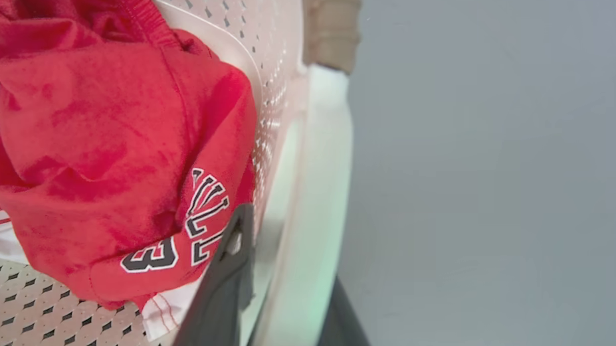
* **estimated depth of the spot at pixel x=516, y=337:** 35.1cm
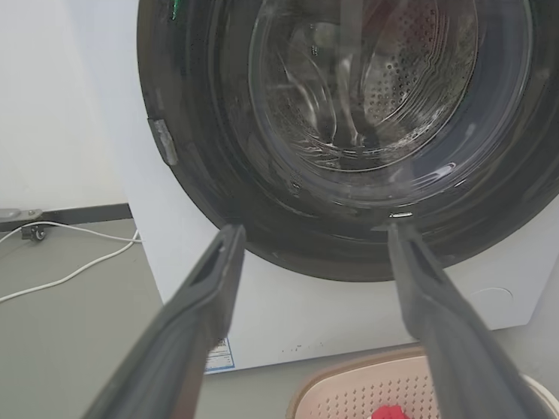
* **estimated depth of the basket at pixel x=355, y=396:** 49.4cm
